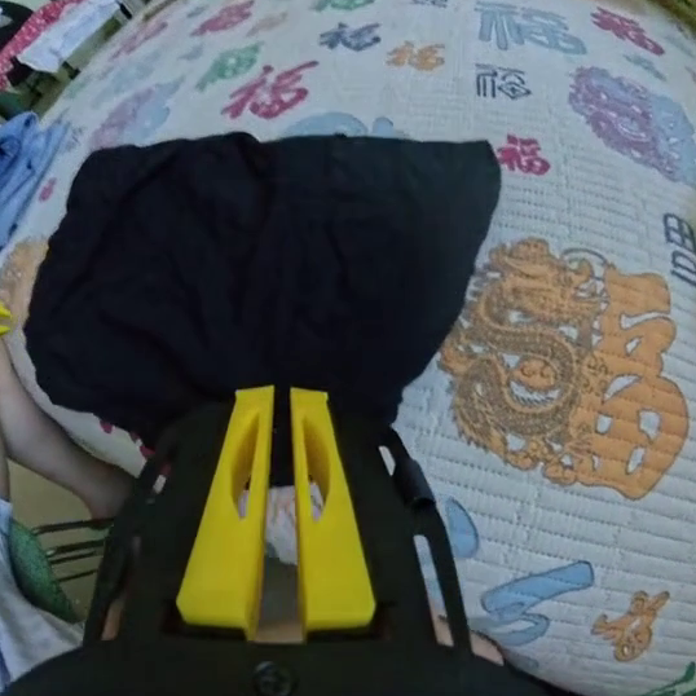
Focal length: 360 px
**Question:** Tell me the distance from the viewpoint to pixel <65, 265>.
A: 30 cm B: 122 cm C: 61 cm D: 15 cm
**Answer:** A

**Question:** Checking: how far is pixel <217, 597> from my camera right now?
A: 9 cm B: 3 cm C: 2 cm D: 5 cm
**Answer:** D

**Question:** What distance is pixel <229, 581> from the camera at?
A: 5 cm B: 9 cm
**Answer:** A

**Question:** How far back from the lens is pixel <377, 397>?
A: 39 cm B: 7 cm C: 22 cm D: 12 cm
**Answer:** C

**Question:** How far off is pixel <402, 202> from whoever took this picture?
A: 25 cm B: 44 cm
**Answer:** A

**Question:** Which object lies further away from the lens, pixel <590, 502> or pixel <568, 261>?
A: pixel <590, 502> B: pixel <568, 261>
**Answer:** B

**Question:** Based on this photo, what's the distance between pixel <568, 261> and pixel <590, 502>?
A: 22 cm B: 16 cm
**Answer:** B

